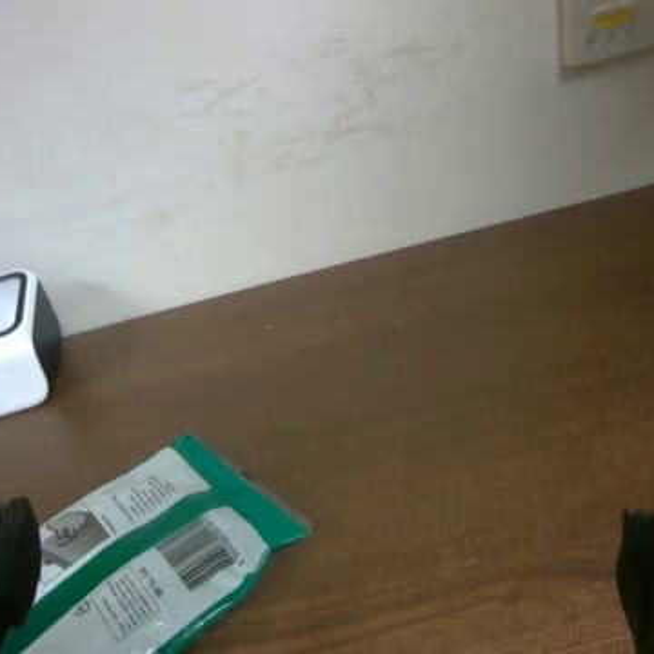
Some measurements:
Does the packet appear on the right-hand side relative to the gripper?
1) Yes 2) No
2

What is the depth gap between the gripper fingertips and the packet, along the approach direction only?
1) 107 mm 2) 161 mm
2

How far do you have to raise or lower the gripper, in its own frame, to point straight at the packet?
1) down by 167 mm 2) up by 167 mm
1

